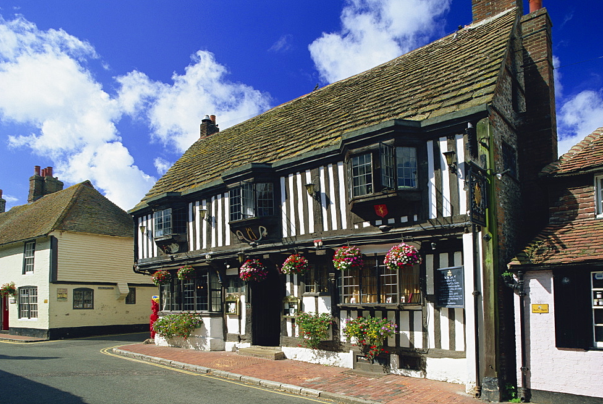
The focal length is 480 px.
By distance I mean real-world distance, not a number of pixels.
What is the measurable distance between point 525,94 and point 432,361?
7.35 m

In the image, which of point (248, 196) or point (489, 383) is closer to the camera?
point (489, 383)

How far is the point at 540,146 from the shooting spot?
12104 millimetres

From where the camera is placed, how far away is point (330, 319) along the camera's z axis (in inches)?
493

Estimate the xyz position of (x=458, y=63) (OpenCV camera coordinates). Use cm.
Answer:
(408, -360, 1254)

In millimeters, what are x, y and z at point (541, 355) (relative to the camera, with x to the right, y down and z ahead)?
(4532, 2899, 9101)

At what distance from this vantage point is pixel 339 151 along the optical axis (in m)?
12.5

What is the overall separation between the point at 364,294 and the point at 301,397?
10.2 ft

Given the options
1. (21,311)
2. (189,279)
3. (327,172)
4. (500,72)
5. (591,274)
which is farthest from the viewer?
(21,311)

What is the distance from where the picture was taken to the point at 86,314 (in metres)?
24.8

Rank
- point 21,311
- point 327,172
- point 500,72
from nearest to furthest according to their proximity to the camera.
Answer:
point 500,72, point 327,172, point 21,311

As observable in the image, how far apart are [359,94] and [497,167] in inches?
222

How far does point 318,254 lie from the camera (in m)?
12.7

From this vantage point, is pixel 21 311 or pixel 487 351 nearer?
pixel 487 351

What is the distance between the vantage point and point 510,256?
10.6m

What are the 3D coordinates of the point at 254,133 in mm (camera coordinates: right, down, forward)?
(-1772, -2592, 18236)

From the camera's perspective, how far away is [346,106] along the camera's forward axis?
1458 centimetres

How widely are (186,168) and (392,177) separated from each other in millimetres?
11427

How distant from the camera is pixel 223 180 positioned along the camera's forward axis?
1541 cm

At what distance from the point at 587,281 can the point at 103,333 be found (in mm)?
23376

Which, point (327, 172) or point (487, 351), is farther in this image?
point (327, 172)

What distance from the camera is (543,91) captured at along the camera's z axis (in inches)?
489

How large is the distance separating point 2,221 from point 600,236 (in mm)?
33971
